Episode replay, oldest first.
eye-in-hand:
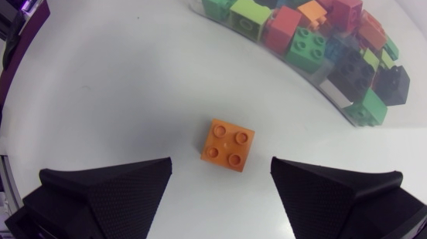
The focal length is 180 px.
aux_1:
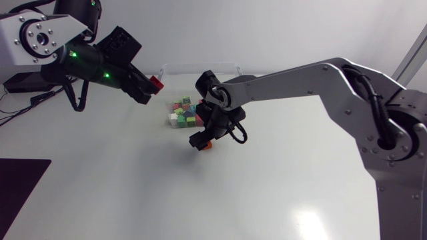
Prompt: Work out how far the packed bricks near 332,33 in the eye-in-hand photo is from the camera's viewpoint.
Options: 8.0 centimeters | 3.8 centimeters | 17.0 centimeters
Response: 8.0 centimeters

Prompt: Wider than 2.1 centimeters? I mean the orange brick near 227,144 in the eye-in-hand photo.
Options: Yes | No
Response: Yes

